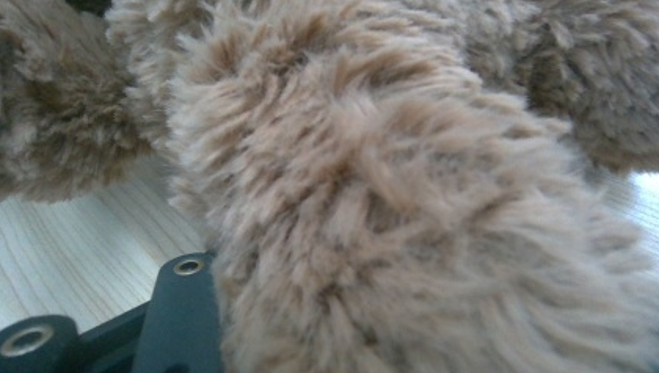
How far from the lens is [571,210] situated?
6.1cm

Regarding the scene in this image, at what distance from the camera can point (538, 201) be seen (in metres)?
0.060

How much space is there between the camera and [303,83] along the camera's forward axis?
0.244 ft

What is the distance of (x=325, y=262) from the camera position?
0.198 feet

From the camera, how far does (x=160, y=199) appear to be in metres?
0.168

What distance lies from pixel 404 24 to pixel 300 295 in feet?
0.210

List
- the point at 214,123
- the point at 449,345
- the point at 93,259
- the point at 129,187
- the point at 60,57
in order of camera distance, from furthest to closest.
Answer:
1. the point at 129,187
2. the point at 93,259
3. the point at 60,57
4. the point at 214,123
5. the point at 449,345

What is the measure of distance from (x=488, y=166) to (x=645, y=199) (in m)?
0.125

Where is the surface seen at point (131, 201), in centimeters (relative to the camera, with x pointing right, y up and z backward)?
(-10.0, -0.7, -17.0)

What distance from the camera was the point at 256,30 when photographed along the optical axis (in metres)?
0.079

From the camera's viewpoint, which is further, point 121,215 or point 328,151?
point 121,215

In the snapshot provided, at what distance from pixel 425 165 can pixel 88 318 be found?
14.1 cm

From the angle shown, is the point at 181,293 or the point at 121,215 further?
the point at 121,215

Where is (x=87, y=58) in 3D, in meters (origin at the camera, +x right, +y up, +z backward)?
(-0.080, 0.042, -0.111)

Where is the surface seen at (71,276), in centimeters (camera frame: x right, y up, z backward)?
(-11.1, -3.9, -14.5)

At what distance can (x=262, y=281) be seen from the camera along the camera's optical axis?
0.064 metres

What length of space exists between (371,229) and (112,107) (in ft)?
0.341

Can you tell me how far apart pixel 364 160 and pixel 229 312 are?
3.9 cm

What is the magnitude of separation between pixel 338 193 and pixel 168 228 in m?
0.120

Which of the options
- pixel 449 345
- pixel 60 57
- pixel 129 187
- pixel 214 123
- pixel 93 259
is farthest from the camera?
pixel 129 187

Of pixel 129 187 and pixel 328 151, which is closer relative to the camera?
pixel 328 151

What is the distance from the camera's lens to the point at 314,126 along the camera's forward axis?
0.231 feet

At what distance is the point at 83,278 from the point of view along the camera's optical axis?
144 millimetres
